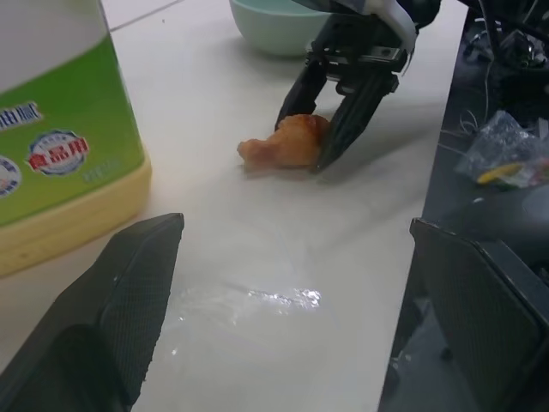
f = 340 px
Camera-to-point [269, 270] range? Roughly is fine.
The depth is 207 mm.
Give me the range from the camera to point [324, 394]. Roughly is fine.
Roughly 165 mm from the viewpoint.
Does point [273, 195] or point [533, 313] sit farther from the camera?
I think point [273, 195].
